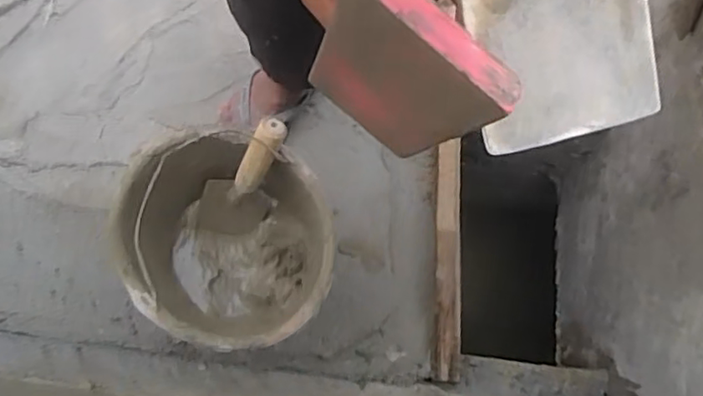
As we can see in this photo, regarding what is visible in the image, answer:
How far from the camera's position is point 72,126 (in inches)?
37.41

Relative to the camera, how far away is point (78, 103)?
963 millimetres

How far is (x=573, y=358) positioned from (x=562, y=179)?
31.8 centimetres

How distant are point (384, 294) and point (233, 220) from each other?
25.3 cm

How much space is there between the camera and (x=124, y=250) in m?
0.736

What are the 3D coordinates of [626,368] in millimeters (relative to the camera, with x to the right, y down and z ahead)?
(390, 242, 913)

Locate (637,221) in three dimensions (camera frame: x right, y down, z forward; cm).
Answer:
(41.4, 3.3, 92.7)

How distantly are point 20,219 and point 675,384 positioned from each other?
0.931 metres

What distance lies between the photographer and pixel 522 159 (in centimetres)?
106.1

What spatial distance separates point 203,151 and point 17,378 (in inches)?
15.28

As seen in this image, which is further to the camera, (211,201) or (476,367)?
(476,367)

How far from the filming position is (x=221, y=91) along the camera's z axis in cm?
98.1

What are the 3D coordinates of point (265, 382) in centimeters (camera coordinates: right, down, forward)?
(-12.0, 25.4, 85.1)

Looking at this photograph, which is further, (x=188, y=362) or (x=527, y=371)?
(x=527, y=371)

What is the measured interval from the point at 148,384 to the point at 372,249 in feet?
1.228

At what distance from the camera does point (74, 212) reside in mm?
914

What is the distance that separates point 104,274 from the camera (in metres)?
0.905

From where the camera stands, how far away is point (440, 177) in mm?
934

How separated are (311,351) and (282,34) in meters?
0.450

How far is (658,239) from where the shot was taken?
2.857 ft

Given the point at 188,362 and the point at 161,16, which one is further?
the point at 161,16
